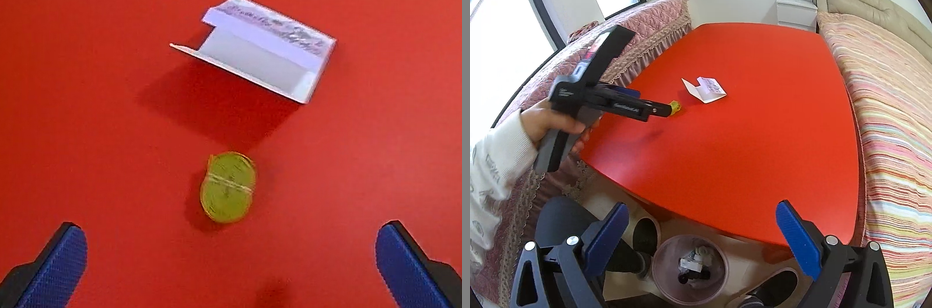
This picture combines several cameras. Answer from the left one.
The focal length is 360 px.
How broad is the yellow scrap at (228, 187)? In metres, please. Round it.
About 0.02 m.
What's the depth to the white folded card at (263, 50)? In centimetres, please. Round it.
About 19 cm.
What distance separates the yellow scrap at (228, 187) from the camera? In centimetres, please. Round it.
About 15 cm.
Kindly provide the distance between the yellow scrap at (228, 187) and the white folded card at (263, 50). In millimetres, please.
About 79 mm.
